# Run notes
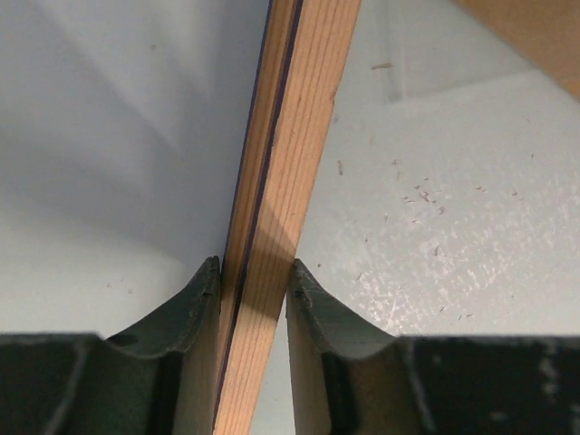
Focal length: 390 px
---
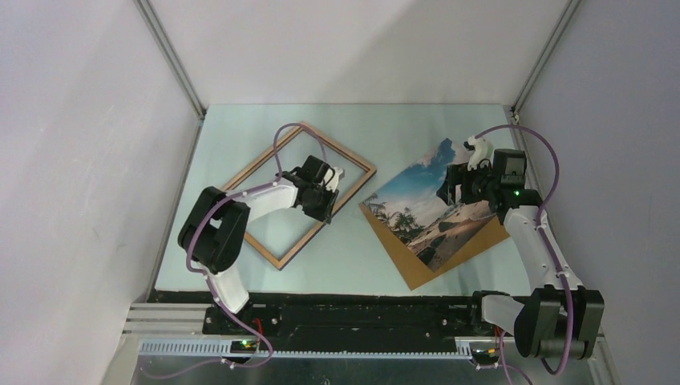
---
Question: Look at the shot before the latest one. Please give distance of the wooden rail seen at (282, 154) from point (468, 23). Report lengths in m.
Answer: 0.079

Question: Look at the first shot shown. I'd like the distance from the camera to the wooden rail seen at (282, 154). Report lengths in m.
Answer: 0.112

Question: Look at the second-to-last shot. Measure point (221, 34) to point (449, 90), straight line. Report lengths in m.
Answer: 0.082

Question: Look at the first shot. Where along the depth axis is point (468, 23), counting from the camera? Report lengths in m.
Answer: 0.133

